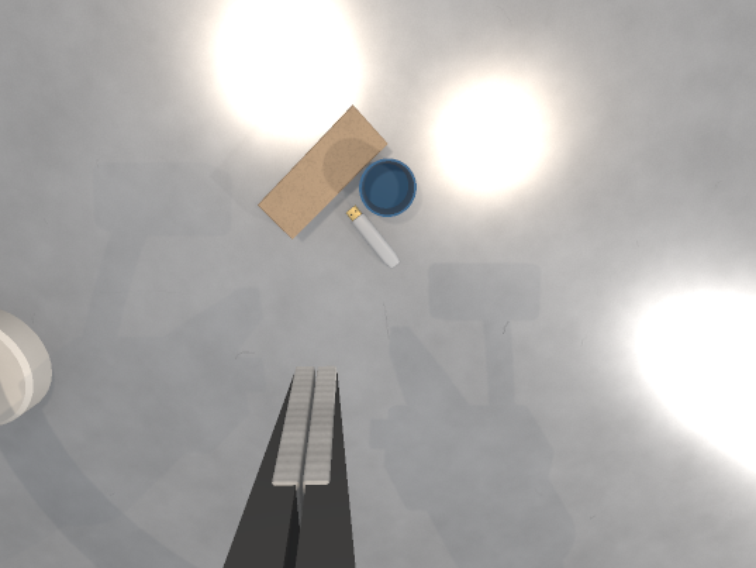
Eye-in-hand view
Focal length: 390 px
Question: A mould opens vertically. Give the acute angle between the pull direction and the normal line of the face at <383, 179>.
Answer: around 0 degrees

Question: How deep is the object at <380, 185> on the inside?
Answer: around 0.022 m

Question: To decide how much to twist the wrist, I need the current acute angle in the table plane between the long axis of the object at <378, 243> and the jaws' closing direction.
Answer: around 51 degrees

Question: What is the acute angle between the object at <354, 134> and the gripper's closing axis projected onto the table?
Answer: around 44 degrees

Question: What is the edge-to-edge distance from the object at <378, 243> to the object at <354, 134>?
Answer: around 0.012 m

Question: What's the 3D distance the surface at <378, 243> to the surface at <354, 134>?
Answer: around 0.069 m

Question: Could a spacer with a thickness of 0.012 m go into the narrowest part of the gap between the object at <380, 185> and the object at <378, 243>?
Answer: no

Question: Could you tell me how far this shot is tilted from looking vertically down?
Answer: around 17 degrees

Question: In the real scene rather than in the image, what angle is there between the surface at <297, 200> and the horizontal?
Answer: around 0 degrees

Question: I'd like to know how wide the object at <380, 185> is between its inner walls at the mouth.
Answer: around 0.030 m

